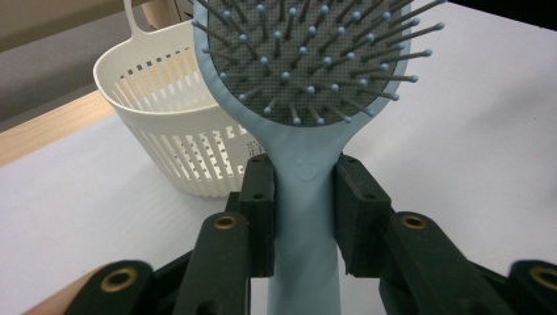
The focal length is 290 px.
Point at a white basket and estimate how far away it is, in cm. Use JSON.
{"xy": [200, 147], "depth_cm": 17.7}
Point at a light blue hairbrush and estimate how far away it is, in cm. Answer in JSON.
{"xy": [302, 61], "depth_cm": 8.3}
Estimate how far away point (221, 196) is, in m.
0.235
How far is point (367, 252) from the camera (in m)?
0.078
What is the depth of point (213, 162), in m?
0.200
